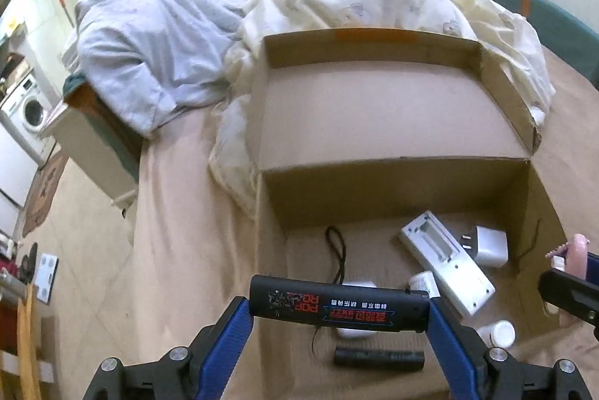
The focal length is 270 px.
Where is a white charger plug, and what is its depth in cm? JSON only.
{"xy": [488, 246], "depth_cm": 26.6}
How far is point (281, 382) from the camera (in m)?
0.189
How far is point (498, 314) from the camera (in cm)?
25.4
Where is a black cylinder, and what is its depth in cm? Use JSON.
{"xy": [378, 358], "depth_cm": 22.6}
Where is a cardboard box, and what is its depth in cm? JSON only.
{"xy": [384, 174], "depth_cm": 23.7}
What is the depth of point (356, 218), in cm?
30.0
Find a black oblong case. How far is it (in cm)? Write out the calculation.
Position in the image: (338, 304)
Endpoints: (336, 328), (340, 284)
Size in pixels = sqrt((340 - 336)**2 + (328 - 284)**2) = 44 px
Actual size ~ 1.9 cm
Depth = focal length * actual size / size in pixels = 270 * 1.9 / 44 = 11.7 cm
